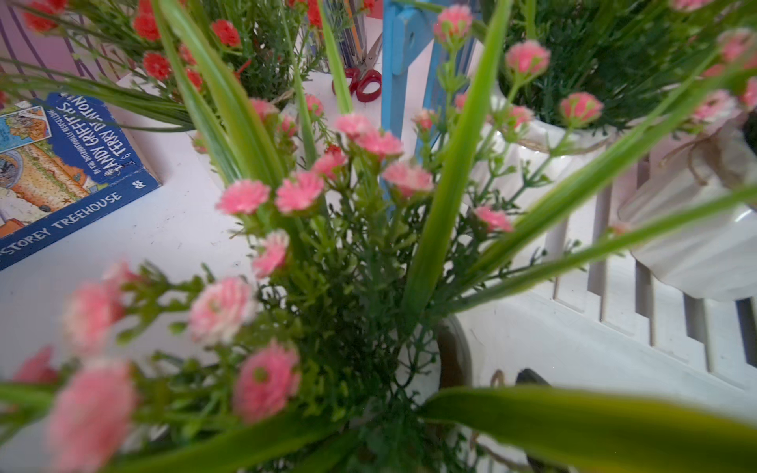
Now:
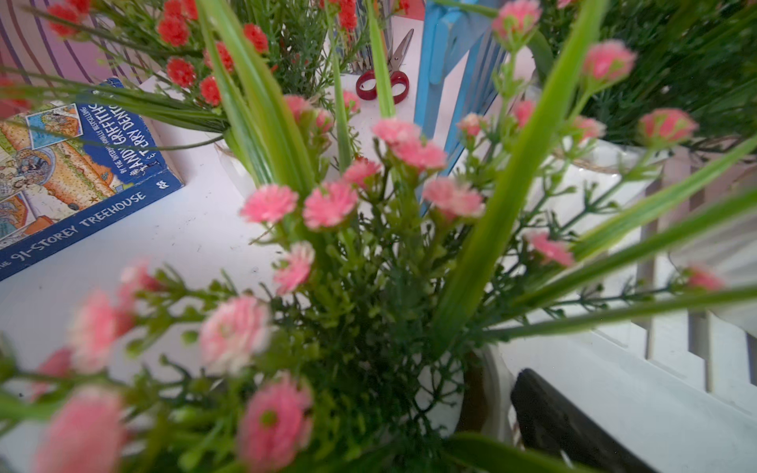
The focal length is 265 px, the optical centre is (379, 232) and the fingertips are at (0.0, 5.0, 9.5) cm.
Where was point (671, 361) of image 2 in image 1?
[621, 321]
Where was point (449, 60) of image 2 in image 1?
[408, 53]
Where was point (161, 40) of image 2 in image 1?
[136, 35]
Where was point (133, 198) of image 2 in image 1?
[108, 198]
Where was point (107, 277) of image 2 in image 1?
[87, 277]
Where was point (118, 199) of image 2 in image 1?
[92, 200]
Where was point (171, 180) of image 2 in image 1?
[147, 180]
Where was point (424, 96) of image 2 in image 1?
[388, 89]
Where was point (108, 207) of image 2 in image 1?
[82, 208]
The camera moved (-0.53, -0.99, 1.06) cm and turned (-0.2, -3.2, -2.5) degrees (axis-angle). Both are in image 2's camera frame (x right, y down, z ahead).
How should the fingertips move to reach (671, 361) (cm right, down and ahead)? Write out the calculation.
In image 1: (621, 321)
Lens distortion: small
With the camera's turn undone = (621, 321) rotated by (0.2, 3.2, 2.5) degrees = (645, 336)
Parallax in x = 645 - 671 = -26 px
Pixels from centre = 645 - 379 = 266 px
Depth = (focal length * move right - pixels from centre * move ahead) / parallax = (265 * (-0.53) - 266 * 1.06) / (-26) = (-140.45 - 281.96) / (-26) = -422.41 / (-26) = 16.2 cm
Right of the camera ~ 18.0 cm
Down from the camera ~ 7.4 cm
Offset = (right, down, depth) - fingertips = (18.0, 7.4, 16.2) - (0.0, 5.0, 9.5) = (18.0, 2.4, 6.7) cm
Is that point where the fingertips would close? no
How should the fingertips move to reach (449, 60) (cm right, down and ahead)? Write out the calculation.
In image 1: (408, 53)
Lens distortion: small
With the camera's turn undone = (408, 53) rotated by (0.2, 3.2, 2.5) degrees = (431, 52)
Parallax in x = 431 - 449 = -18 px
Pixels from centre = 431 - 379 = 52 px
Depth = (focal length * move right - pixels from centre * move ahead) / parallax = (265 * (-0.53) - 52 * 1.06) / (-18) = (-140.45 - 55.12) / (-18) = -195.57 / (-18) = 10.9 cm
Right of the camera ~ 2.9 cm
Down from the camera ~ -6.7 cm
Offset = (right, down, depth) - fingertips = (2.9, -6.7, 10.9) - (0.0, 5.0, 9.5) = (2.9, -11.7, 1.4) cm
Is that point where the fingertips would close? no
